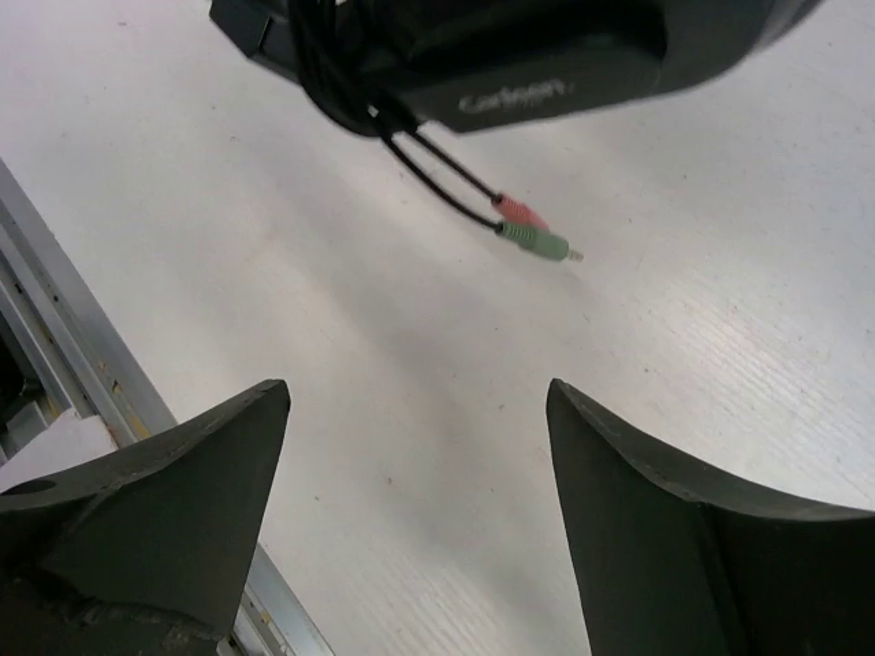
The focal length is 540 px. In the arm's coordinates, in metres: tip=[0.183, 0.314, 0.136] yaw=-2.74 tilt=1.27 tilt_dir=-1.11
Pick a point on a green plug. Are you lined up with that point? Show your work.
Green plug: at (551, 242)
Going straight down, the gripper lands at: (472, 460)
Offset right in the image ~ 0.045 m
Offset up in the image ~ 0.109 m
Image right, in the arm's axes = (cos(yaw), sin(yaw)) = (cos(-2.74), sin(-2.74)) = (-0.920, -0.391)
Image up, in the arm's axes = (-sin(yaw), cos(yaw)) = (0.391, -0.920)
Move = offset right * image right + offset up * image up = 0.045 * (-0.920, -0.391) + 0.109 * (0.391, -0.920) = (0.001, -0.118) m
Target = tip + move = (0.183, 0.314) + (0.001, -0.118) = (0.184, 0.196) m
Length of the move = sqrt(0.001**2 + (-0.118)**2) = 0.118 m
Lined up (within 0.02 m)? 0.118 >= 0.02, so no
